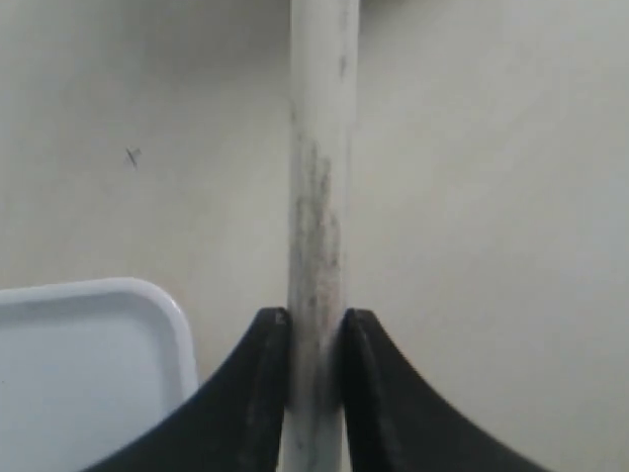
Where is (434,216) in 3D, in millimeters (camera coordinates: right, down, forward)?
(52, -8, 214)

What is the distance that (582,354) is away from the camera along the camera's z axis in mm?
207

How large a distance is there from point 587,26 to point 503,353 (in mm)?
142

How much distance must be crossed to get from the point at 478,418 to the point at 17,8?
282 mm

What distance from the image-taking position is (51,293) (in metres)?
0.22

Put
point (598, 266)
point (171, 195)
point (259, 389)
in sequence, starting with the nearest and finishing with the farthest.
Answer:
point (259, 389) < point (598, 266) < point (171, 195)

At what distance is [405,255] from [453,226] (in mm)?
24

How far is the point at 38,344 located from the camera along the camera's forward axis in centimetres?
23.3

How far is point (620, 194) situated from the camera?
205mm

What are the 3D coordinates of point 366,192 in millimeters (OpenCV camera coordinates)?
(23, -19, 217)

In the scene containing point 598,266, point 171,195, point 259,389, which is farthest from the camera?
point 171,195

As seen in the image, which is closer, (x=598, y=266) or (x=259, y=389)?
(x=259, y=389)

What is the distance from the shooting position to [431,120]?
0.21m

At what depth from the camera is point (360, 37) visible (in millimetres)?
218

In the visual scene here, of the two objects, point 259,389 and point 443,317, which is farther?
point 443,317

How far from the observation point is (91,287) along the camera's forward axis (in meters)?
0.22

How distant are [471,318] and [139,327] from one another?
14.6cm

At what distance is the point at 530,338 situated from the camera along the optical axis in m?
0.21

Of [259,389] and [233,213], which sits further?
[233,213]

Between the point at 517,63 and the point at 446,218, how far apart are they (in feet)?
0.24

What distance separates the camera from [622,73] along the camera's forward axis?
0.675ft

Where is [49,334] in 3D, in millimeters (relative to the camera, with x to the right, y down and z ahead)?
(-121, 45, 233)

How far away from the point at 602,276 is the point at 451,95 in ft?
0.32
